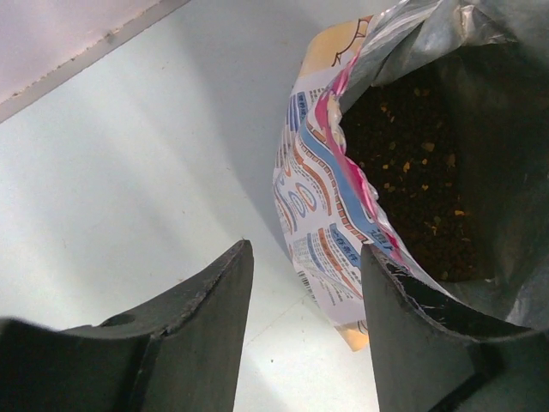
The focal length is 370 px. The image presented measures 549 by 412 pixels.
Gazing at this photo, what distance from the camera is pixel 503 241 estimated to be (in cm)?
29.4

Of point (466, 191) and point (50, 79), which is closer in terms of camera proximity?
point (466, 191)

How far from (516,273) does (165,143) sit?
0.404 m

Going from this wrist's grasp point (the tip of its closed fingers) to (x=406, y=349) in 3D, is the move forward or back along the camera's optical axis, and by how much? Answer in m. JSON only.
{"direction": "back", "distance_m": 0.074}

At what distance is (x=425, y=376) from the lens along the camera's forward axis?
64 millimetres

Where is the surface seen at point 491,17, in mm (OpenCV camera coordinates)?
(133, -116, 213)

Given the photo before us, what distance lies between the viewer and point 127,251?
469mm

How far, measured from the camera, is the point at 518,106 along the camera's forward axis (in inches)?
11.08

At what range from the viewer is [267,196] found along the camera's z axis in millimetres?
460

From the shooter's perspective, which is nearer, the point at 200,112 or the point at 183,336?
the point at 183,336

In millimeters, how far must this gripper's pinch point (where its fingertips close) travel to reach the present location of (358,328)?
175

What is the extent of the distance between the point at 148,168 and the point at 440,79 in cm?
35.1

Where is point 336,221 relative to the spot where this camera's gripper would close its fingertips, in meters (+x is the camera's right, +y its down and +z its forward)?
(0.027, -0.009, 0.076)

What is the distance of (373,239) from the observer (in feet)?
0.661

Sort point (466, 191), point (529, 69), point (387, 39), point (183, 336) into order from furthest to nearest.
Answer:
point (466, 191)
point (529, 69)
point (387, 39)
point (183, 336)

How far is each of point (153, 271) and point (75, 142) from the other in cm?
19.1

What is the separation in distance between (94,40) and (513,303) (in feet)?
1.793

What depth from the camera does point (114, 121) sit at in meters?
0.482

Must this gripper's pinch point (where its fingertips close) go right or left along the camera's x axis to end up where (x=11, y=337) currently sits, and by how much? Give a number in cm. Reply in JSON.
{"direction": "left", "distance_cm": 3.6}

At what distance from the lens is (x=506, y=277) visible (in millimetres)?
285

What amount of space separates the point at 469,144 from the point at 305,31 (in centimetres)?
25.4

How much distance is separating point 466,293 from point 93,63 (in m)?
0.508

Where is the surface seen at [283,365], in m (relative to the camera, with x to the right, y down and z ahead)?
(0.012, 0.192, 0.445)

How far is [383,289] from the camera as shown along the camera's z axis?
9.9 cm

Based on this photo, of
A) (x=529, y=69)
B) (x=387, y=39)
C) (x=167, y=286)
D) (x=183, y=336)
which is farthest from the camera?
(x=167, y=286)

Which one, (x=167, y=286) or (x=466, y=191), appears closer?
(x=466, y=191)

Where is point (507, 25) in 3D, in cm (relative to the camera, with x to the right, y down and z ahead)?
(14.0, -10.9, 20.8)
